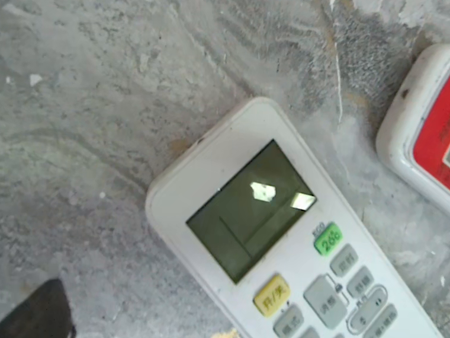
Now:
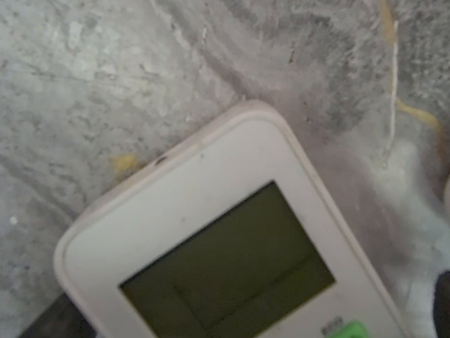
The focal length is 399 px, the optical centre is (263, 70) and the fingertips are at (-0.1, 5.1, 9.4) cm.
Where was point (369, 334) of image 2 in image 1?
[341, 229]
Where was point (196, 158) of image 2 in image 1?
[227, 130]
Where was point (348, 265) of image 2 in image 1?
[323, 187]
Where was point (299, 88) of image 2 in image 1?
[284, 87]
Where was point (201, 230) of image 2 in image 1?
[232, 178]
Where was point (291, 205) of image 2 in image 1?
[285, 153]
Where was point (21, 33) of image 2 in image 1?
[109, 64]
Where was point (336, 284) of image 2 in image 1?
[317, 200]
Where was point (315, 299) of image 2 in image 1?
[306, 213]
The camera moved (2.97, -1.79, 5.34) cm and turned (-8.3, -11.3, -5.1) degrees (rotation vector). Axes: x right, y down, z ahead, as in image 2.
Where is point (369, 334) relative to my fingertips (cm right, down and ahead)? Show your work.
In image 1: (341, 229)
Lens distortion: small
With the camera's turn undone = (341, 229) rotated by (8.3, 11.3, 5.1) degrees = (409, 182)
Parallax in y = 182 - 334 = -152 px
Pixels from centre = 182 - 70 = 112 px
Depth = (focal length · move down - pixels from centre · move ahead) / parallax = (399 · (-1.79) - 112 · 5.34) / (-152) = (-714.21 - 598.08) / (-152) = -1312.29 / (-152) = 8.6 cm
Right of the camera ≈ 2.3 cm
Down from the camera ≈ 5.3 cm
Offset = (right, down, depth) - fingertips = (2.3, 5.3, 8.6) - (-0.1, 5.1, 9.4) = (2.4, 0.2, -0.8) cm
Between the fingers? maybe
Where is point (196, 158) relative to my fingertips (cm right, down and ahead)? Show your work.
In image 1: (227, 130)
Lens distortion: small
With the camera's turn undone = (227, 130) rotated by (8.3, 11.3, 5.1) degrees = (303, 72)
Parallax in x = 303 - 196 = 107 px
Pixels from centre = 303 - 263 = 40 px
Depth = (focal length · move right - pixels from centre · move ahead) / parallax = (399 · 2.97 - 40 · 5.34) / 107 = (1185.03 - 213.6) / 107 = 971.43 / 107 = 9.1 cm
Right of the camera = (x - centre x) · depth / focal length = (196 - 263) · 9.1 / 399 = -1.5 cm
Down from the camera = (y - centre y) · depth / focal length = (158 - 70) · 9.1 / 399 = 2.0 cm
Offset = (right, down, depth) - fingertips = (-1.5, 2.0, 9.1) - (-0.1, 5.1, 9.4) = (-1.4, -3.1, -0.3) cm
Between the fingers? no
